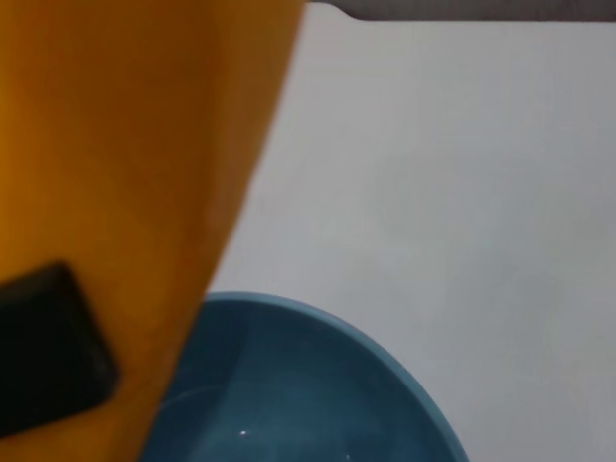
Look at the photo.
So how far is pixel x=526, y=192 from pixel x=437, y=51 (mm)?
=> 152 mm
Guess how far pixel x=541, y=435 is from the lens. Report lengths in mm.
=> 262 mm
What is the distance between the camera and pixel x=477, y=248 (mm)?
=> 324 mm
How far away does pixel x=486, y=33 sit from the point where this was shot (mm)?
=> 434 mm
